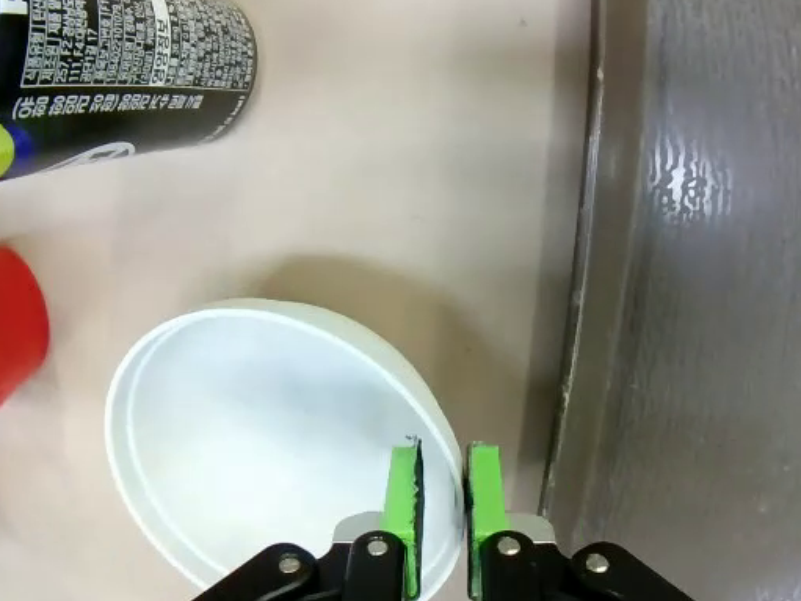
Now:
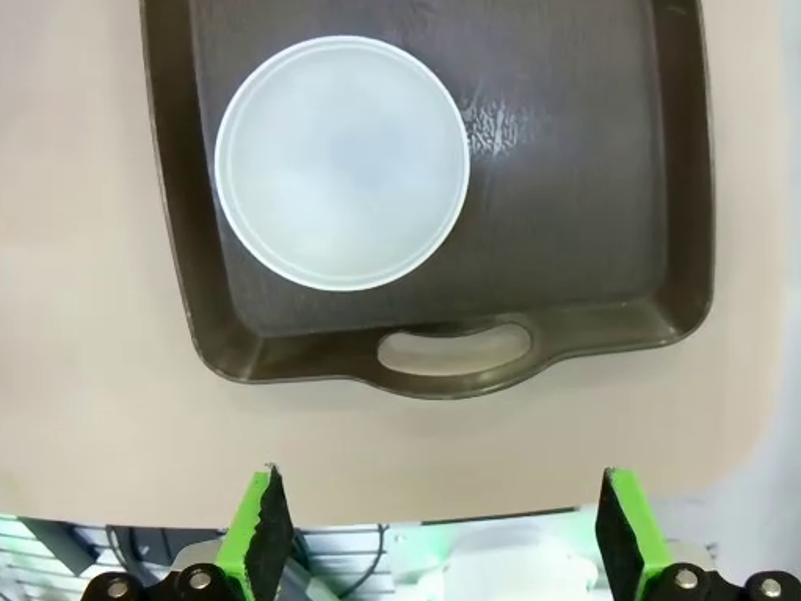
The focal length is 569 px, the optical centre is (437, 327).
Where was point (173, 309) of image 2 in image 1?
[457, 589]
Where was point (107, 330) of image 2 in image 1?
hidden
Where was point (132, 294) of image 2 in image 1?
hidden
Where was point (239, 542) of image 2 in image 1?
on the gripper
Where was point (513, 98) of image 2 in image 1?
out of view
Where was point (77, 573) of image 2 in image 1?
out of view
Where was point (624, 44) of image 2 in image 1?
out of view
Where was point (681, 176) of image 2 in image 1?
out of view
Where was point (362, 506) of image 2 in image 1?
out of view
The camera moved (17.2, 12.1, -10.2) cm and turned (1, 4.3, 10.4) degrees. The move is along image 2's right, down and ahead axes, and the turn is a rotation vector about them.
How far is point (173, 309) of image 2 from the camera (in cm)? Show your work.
In image 1: (457, 589)
Lens distortion: too large to triangulate
Depth ≈ 32.0 cm
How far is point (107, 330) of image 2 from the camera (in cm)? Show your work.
In image 1: hidden, so can't triangulate
Depth ≈ 32.5 cm
